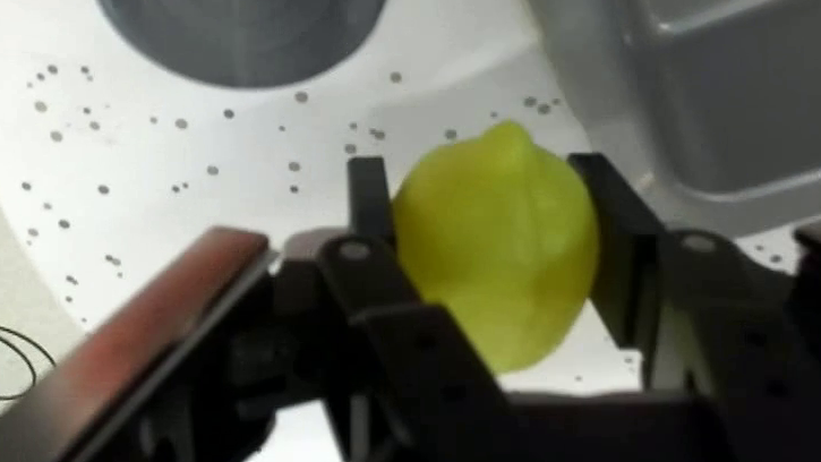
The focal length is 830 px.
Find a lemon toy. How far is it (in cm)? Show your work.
Location: (494, 253)
Endpoints: (426, 155), (577, 319)
Apparent size = sqrt((577 - 426)**2 + (319 - 155)**2) = 223 px
Real size ~ 3.9 cm
Distance = focal length * real size / apparent size = 830 * 3.9 / 223 = 14.5 cm
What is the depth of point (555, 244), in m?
0.140
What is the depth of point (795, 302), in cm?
12.0
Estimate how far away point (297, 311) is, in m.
0.118
